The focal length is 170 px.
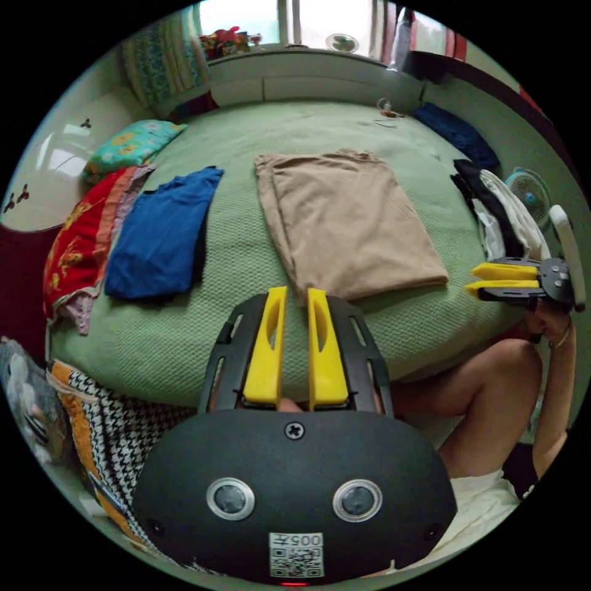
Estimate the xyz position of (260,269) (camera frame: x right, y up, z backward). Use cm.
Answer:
(-7.1, 5.8, -31.2)

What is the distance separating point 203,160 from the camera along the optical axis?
0.435m

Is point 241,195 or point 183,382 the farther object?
point 241,195

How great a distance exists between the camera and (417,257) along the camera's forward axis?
0.286m

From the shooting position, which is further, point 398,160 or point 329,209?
point 398,160

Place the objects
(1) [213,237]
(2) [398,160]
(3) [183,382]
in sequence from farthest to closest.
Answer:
(2) [398,160] → (1) [213,237] → (3) [183,382]

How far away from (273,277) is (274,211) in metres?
0.146

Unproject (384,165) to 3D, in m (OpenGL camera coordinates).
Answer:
(0.240, 0.377, -0.360)

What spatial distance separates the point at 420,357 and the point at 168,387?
512mm

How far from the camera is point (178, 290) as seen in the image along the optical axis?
28.0cm

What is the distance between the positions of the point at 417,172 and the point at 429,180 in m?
0.049

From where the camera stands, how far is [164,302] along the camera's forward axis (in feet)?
0.984

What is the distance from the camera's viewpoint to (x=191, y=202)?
324 millimetres

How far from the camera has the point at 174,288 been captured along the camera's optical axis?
0.914 ft

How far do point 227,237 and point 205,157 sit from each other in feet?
1.491

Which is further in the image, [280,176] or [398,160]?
[398,160]

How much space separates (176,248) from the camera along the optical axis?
0.946 ft

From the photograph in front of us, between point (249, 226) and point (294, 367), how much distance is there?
0.285m

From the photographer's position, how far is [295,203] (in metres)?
0.322

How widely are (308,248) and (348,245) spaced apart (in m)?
0.073

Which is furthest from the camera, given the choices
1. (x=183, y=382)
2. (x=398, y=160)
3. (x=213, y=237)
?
(x=398, y=160)

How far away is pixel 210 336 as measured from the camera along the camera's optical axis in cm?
28.0

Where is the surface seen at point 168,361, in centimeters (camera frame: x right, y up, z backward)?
(-25.4, -11.7, -26.7)
